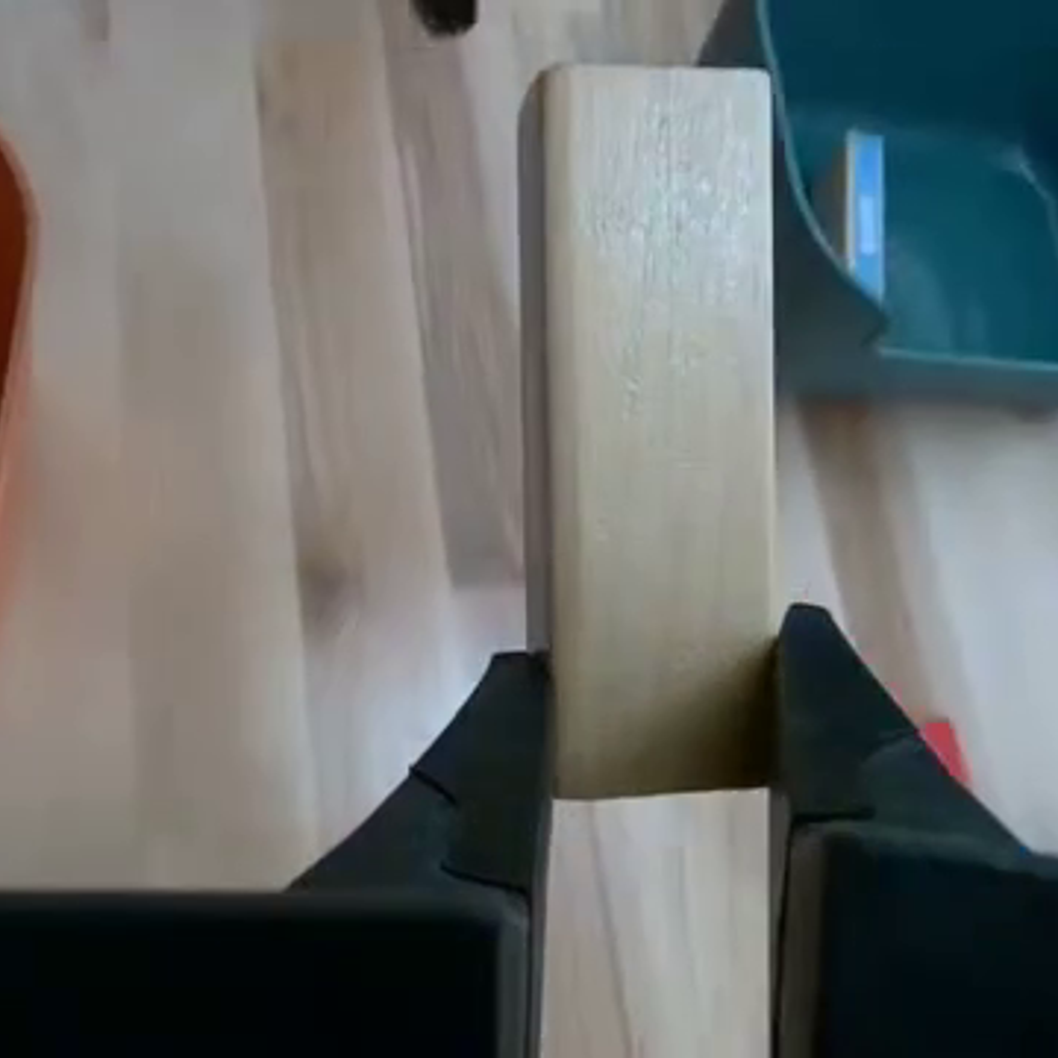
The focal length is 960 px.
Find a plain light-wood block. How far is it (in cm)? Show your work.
Position in the image: (648, 145)
Edges: (647, 71), (651, 791)
Span in pixels = √((651 - 647)² + (791 - 71)²) = 720 px
Real span ≈ 7.6 cm
Distance from the camera = focal length · real span / span in pixels = 960 · 7.6 / 720 = 10.1 cm
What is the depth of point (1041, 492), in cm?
35.0
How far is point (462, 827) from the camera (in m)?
0.066
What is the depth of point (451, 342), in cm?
30.0
